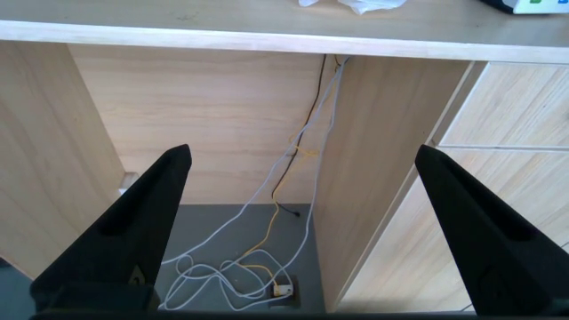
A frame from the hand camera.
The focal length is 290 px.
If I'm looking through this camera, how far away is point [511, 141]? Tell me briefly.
The distance from the camera to point [511, 141] is 39.3 cm.
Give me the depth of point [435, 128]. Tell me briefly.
The distance from the camera to point [435, 128] is 40.4 cm.
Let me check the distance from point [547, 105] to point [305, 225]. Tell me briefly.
The Euclidean distance from point [547, 105] to point [305, 225] measures 92.5 cm.
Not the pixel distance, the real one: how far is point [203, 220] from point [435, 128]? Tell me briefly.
The Euclidean distance from point [203, 220] to point [435, 128] measures 98.2 cm.
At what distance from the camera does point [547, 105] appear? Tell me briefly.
The distance between the lens and point [547, 105] is 35.2 cm.
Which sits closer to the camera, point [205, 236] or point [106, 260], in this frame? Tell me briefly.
Between point [106, 260] and point [205, 236], the nearer to the camera turns out to be point [106, 260].
